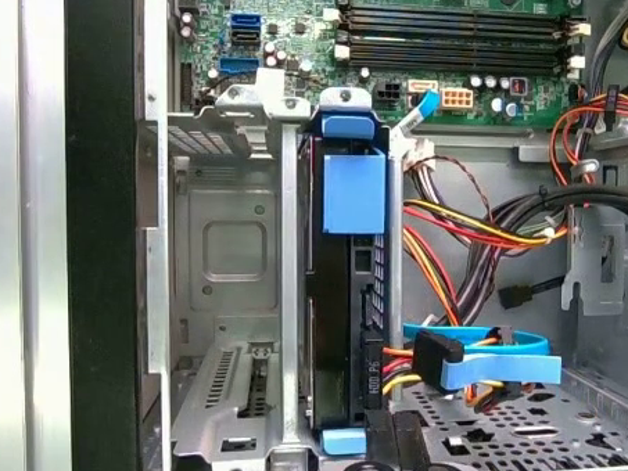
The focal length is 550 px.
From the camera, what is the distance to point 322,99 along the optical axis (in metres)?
0.179

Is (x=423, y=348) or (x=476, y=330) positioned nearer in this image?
(x=423, y=348)

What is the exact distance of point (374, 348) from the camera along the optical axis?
0.607 ft

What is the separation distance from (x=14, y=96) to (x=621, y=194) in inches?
13.43

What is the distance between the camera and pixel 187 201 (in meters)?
0.333

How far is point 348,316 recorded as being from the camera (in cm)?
19.0

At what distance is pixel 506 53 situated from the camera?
32.1 centimetres

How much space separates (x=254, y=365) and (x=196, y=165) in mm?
123

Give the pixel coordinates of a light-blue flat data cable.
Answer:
[533,344]

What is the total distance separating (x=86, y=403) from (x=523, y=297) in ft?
0.897

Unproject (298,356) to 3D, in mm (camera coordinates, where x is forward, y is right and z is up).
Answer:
(190, -5, -41)

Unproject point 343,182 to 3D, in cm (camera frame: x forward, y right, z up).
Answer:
(18.2, 1.0, 1.8)

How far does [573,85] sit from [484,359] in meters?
0.240

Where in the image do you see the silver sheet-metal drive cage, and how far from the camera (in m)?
(225, 245), 0.336 m

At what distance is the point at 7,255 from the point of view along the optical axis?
0.333 metres

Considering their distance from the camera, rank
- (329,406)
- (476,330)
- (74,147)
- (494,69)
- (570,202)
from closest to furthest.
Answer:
(74,147), (329,406), (476,330), (570,202), (494,69)

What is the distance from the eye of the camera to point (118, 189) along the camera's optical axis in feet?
0.533

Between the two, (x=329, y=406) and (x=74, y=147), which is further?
(x=329, y=406)

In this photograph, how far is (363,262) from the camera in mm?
190
